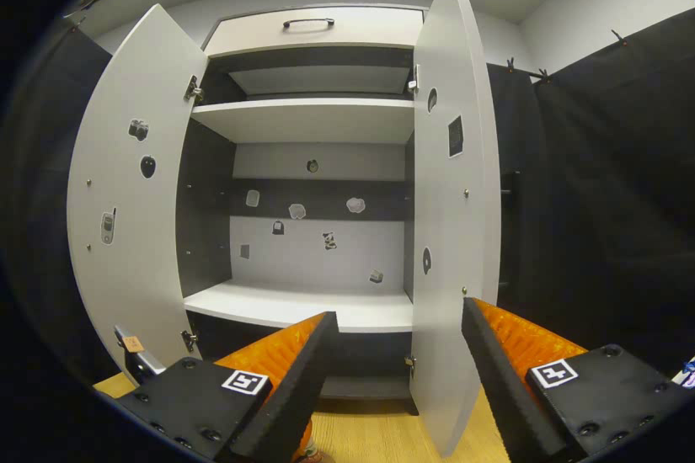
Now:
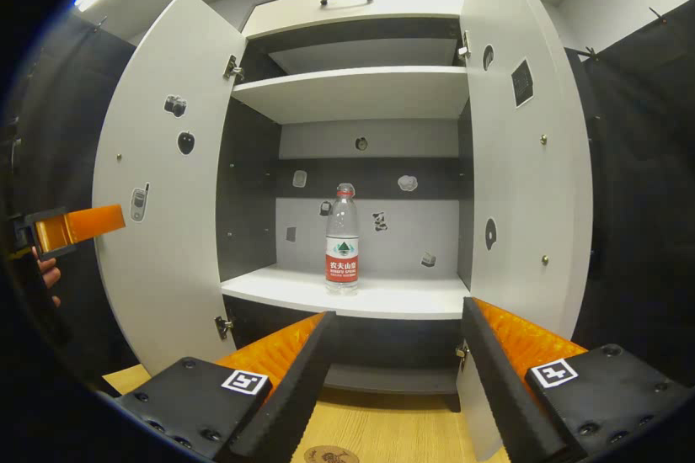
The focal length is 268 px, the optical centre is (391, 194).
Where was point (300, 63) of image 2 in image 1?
[258, 83]
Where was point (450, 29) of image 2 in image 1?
[404, 59]
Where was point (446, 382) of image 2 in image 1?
[401, 388]
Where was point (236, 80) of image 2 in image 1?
[195, 101]
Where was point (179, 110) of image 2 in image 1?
[141, 134]
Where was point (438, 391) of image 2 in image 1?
[394, 396]
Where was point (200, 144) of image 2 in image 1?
[161, 168]
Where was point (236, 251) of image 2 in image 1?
[192, 266]
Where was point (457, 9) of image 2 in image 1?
[412, 40]
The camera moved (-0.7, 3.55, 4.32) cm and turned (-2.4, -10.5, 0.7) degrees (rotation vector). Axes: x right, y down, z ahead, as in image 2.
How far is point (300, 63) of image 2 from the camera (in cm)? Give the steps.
Match in image 1: (258, 83)
Lens distortion: too large to triangulate
Estimated depth ≈ 65.2 cm
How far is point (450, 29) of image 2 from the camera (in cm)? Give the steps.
Match in image 1: (404, 59)
Lens distortion: too large to triangulate
Estimated depth ≈ 50.0 cm
